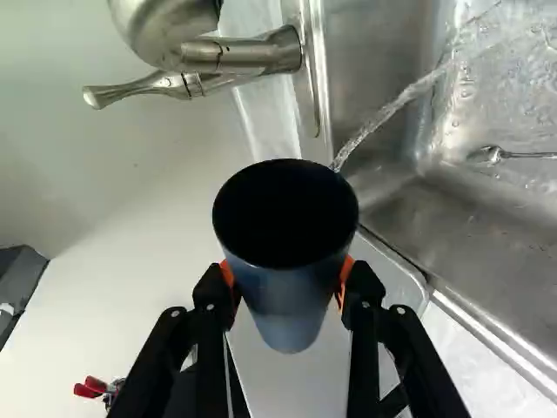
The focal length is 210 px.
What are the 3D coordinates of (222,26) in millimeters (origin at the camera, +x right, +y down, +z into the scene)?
(-99, -292, 310)

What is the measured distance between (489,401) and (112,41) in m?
0.73

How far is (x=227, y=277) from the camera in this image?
14.6 cm

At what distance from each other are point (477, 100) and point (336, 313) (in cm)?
46.4

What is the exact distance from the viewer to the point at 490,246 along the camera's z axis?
27.9 cm

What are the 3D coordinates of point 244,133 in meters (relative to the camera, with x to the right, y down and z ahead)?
(-0.087, -0.170, 0.419)

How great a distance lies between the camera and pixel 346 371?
38.5cm

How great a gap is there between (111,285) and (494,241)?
701 millimetres

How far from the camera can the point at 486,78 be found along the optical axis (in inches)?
11.32

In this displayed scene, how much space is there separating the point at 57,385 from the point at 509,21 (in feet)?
3.73

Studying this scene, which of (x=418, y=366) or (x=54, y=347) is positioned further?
(x=54, y=347)

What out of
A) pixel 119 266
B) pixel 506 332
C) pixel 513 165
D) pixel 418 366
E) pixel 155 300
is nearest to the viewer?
pixel 418 366

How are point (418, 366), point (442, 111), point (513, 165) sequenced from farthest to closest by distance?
1. point (442, 111)
2. point (513, 165)
3. point (418, 366)

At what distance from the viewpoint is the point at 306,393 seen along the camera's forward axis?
14.66 inches

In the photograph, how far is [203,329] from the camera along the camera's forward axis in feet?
0.36

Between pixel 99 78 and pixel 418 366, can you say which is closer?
pixel 418 366

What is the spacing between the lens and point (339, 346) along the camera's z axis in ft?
1.38

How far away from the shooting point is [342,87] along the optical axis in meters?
0.30

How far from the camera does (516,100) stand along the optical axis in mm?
272

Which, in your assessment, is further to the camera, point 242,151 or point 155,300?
point 155,300

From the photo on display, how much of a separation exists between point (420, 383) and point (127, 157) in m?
0.46

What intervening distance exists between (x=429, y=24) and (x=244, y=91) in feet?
0.97

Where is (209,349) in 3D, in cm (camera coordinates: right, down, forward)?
(-3.7, 6.4, 10.0)
